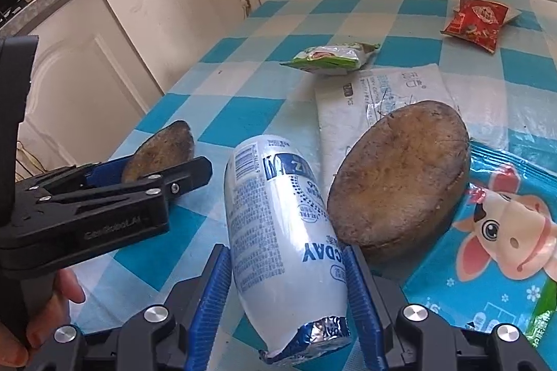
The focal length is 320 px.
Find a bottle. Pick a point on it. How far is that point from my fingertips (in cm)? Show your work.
Where the fingertips would meet: at (293, 260), depth ≈ 12.9 cm
Bottle: at (283, 239), depth ≈ 10.4 cm
Forward = object depth - fingertip depth = 10.4 - 12.9 = -2.5 cm
Right of the fingertips ≈ -0.3 cm
Down from the fingertips ≈ -1.4 cm
Straight-line distance = √(forward² + right² + down²) = √((-2.5)² + (-0.3)² + (-1.4)²) = 2.9 cm
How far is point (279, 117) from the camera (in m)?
0.238
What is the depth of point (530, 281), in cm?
10.1
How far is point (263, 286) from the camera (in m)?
0.096
